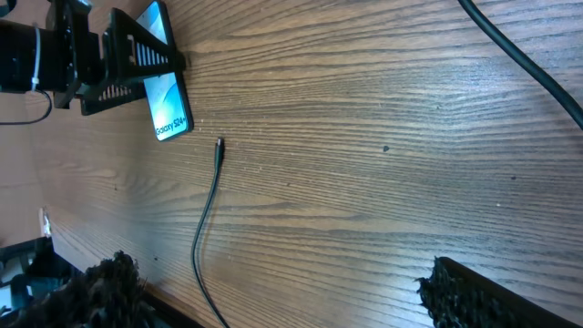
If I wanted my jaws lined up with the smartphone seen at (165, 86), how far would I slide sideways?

left: 152 mm

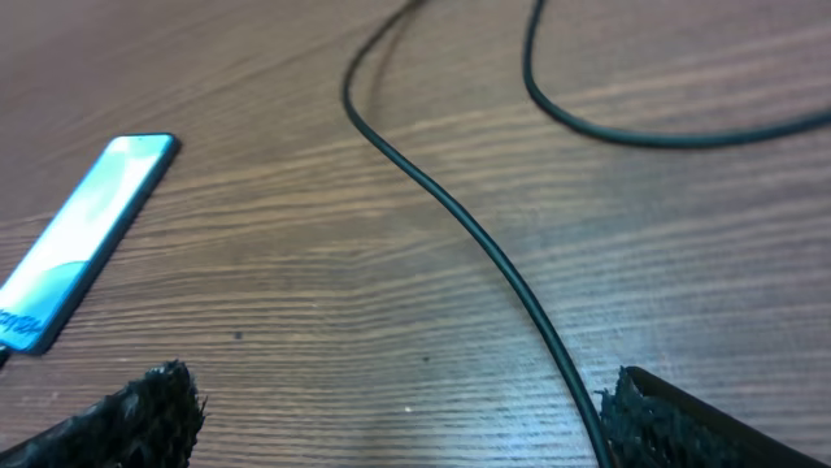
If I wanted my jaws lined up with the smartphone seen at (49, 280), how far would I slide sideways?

left: 231 mm

